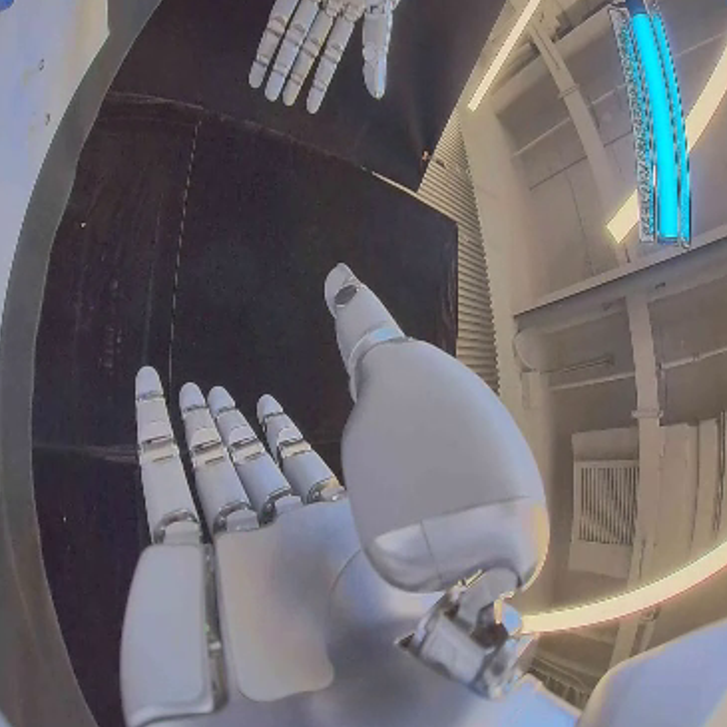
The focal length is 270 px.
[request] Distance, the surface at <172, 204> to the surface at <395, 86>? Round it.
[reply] 88 cm
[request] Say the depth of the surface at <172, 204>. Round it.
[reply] 58 cm
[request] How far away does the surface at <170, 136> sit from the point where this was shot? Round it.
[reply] 56 cm
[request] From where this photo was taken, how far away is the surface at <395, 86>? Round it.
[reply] 83 cm
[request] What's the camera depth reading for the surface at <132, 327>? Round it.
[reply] 52 cm
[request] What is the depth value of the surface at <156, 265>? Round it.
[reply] 56 cm
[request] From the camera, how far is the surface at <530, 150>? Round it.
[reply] 201 cm
